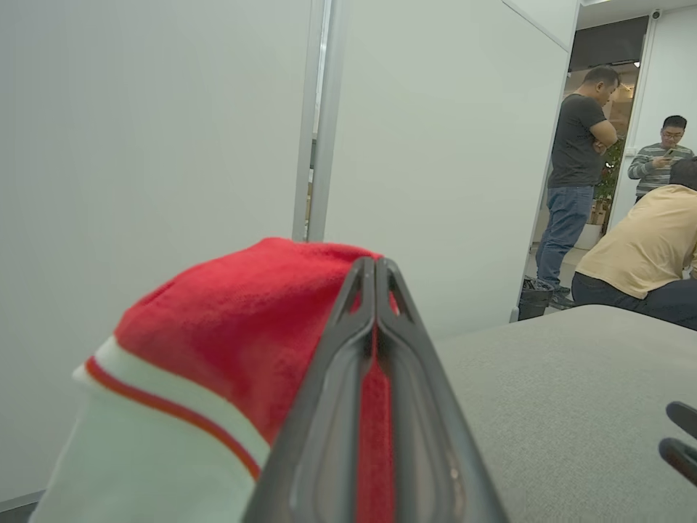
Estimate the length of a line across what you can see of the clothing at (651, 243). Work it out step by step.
Actual size ≈ 44.2 cm
Edge pixels: (641, 198), (662, 286)
Apparent size = √((662 − 641)² + (286 − 198)²) = 90 px
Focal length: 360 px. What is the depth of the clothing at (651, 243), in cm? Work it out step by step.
Distance = focal length × actual size / apparent size = 360 × 44.2 / 90 = 176.8 cm
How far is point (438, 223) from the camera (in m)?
1.067
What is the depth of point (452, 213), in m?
1.098
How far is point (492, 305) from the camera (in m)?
1.369
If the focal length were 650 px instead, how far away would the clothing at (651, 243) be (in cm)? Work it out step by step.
Distance = focal length × actual size / apparent size = 650 × 44.2 / 90 = 319.2 cm
